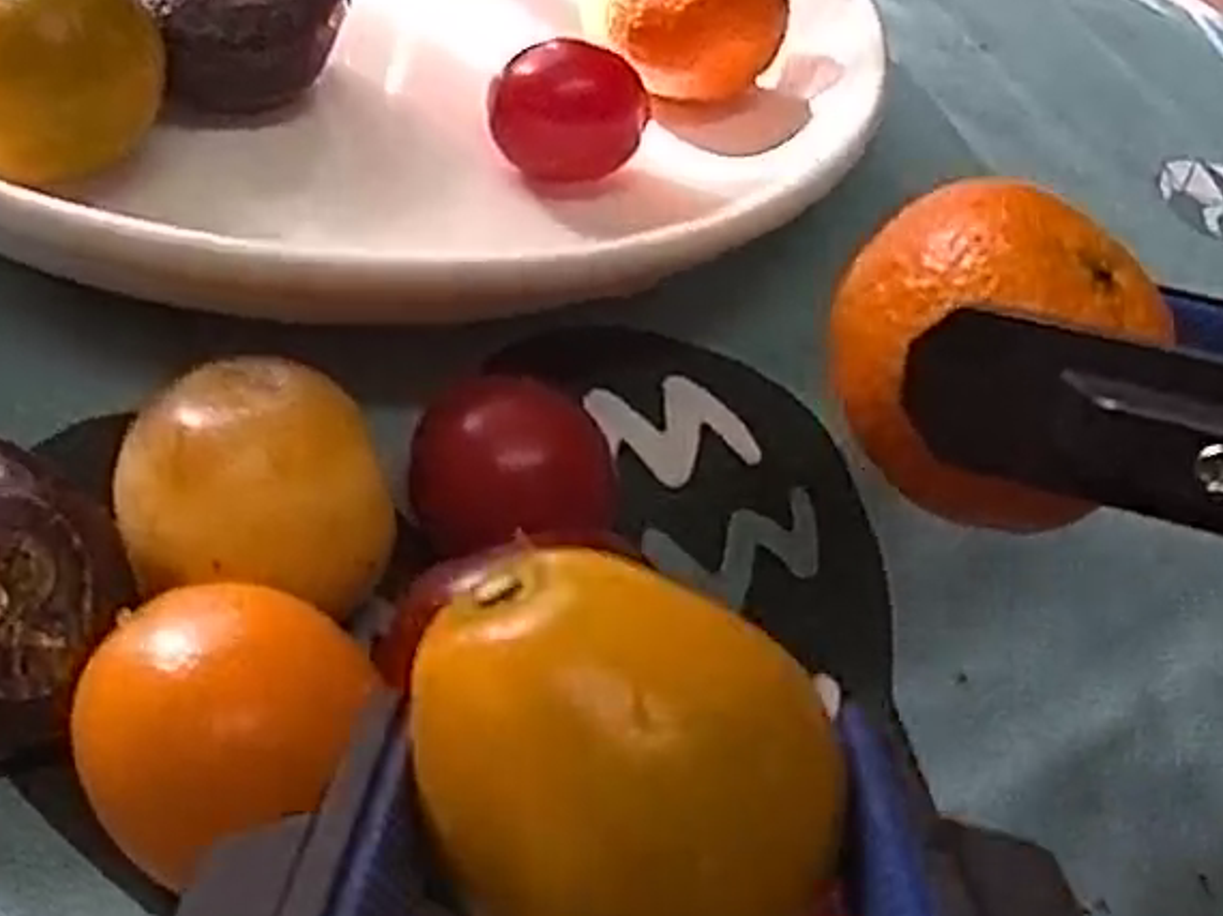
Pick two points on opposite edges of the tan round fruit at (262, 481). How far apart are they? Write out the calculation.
True size ≈ 3.6 cm
Edges: (117, 462), (391, 499)
Apparent size = √((391 − 117)² + (499 − 462)²) = 276 px
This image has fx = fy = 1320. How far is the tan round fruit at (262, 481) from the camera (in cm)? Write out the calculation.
Depth = focal length × true size / apparent size = 1320 × 3.6 / 276 = 17.2 cm
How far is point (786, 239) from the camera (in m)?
0.275
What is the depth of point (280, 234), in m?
0.221
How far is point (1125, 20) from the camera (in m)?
0.399
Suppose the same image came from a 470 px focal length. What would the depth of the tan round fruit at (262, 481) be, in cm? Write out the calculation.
Depth = focal length × true size / apparent size = 470 × 3.6 / 276 = 6.1 cm
